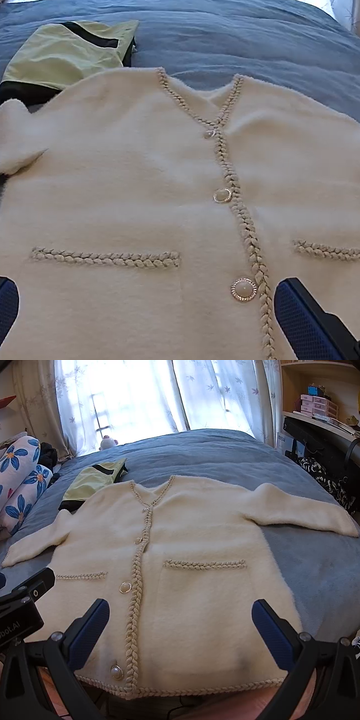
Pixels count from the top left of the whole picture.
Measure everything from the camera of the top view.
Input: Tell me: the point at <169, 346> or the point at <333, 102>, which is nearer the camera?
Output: the point at <169, 346>
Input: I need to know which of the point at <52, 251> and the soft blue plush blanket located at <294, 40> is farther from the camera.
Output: the soft blue plush blanket located at <294, 40>
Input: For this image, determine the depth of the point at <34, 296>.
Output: 243 mm
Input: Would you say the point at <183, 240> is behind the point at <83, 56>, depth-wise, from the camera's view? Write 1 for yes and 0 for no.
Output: 0
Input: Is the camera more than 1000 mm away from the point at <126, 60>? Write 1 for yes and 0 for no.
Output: 0
